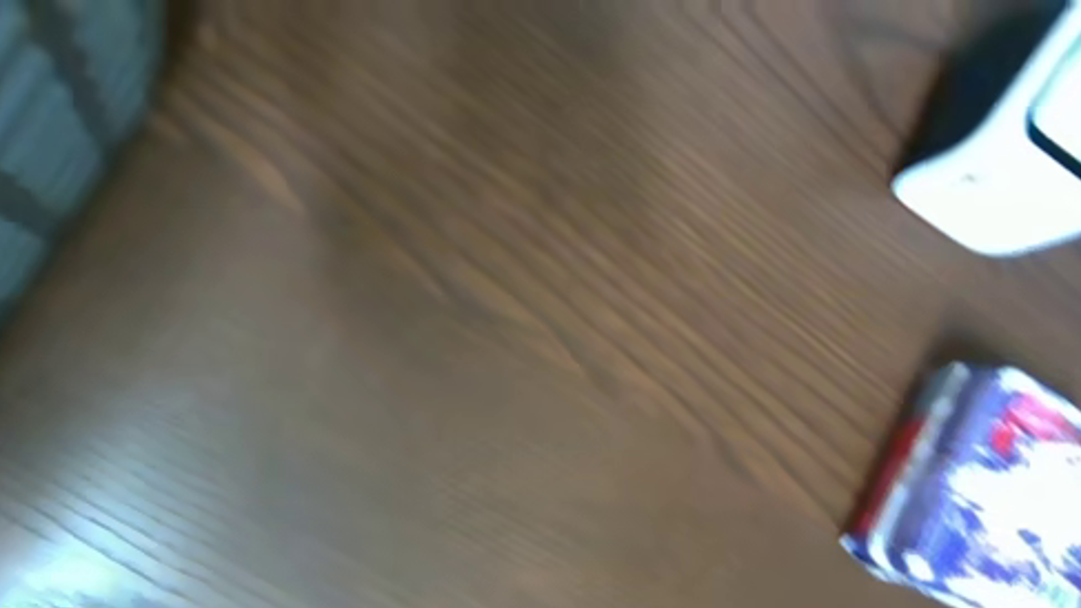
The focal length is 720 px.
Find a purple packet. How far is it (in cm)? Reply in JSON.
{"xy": [988, 524], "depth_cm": 36.5}
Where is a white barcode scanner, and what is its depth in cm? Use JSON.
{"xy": [1017, 174], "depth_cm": 36.1}
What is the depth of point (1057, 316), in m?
0.449
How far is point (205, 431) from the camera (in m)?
0.325
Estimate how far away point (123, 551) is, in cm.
31.9
